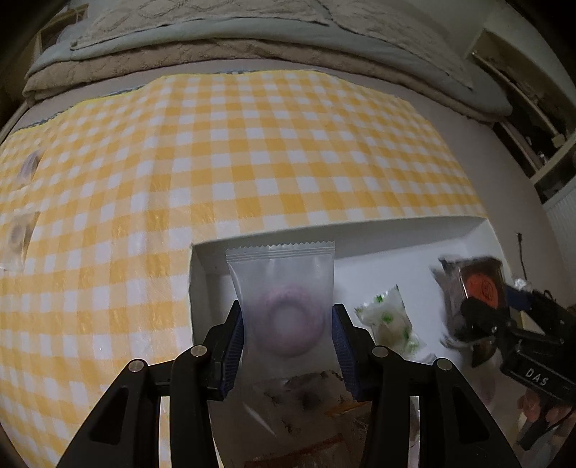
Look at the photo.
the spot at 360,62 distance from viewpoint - 0.328 m
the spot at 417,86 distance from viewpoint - 0.372 m
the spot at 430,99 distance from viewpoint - 0.395 m
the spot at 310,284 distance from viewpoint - 0.111 m
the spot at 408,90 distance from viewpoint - 0.372 m
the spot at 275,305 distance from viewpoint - 0.107 m
